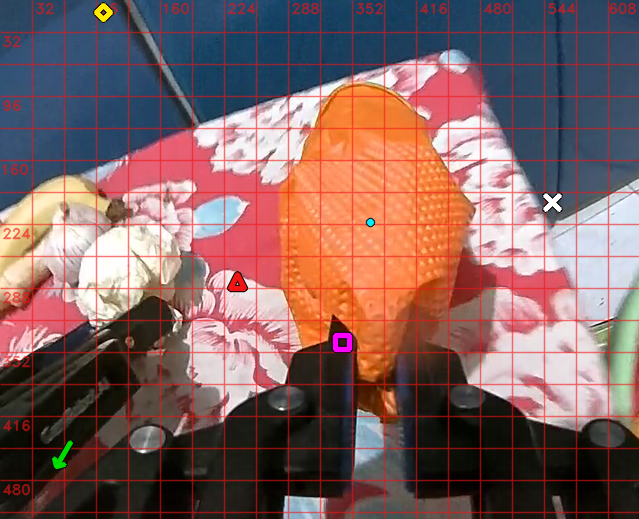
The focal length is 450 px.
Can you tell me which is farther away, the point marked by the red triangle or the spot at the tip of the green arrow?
The more distant is the point marked by the red triangle.
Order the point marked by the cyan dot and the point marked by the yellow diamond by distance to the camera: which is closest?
the point marked by the cyan dot
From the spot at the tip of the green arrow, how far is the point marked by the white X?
About 78.9 centimetres, straight-line.
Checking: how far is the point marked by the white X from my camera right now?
Somewhere near 71.0 centimetres.
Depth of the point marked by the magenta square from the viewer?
The depth is 11.0 centimetres.
